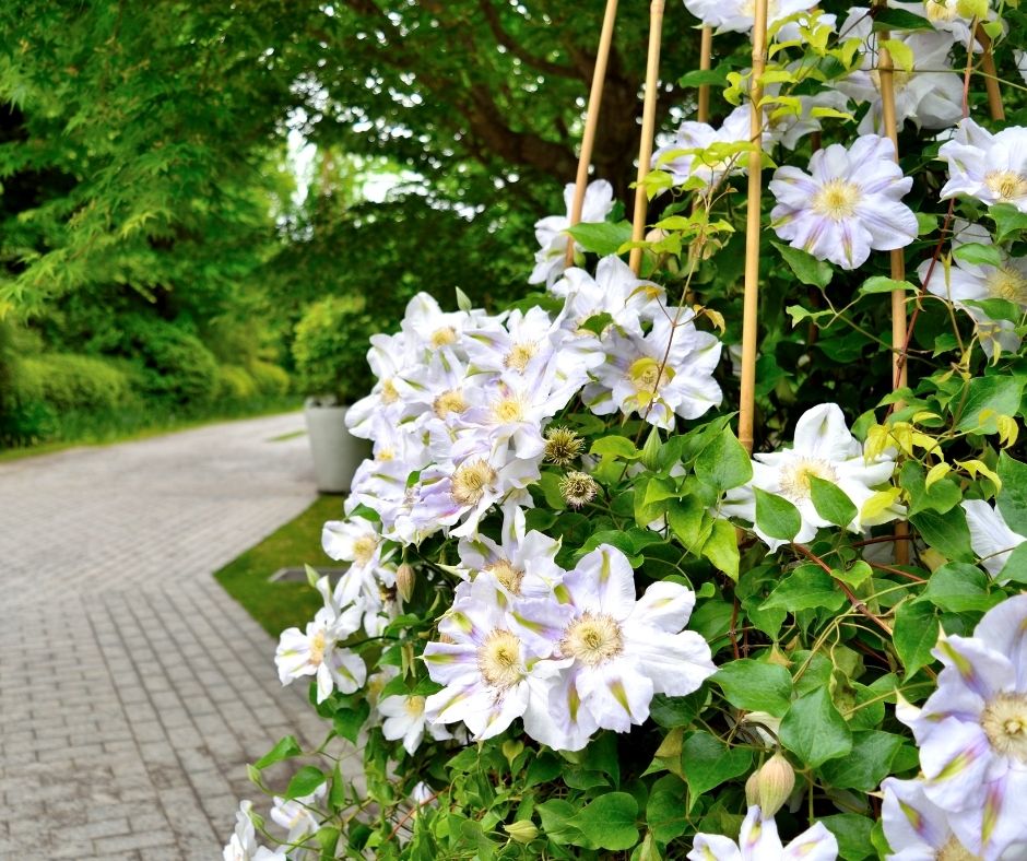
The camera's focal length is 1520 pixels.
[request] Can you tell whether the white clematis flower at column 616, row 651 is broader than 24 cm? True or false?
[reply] False
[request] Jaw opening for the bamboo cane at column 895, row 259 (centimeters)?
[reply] 1 cm
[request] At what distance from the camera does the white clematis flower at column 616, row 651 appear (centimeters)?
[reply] 117 cm
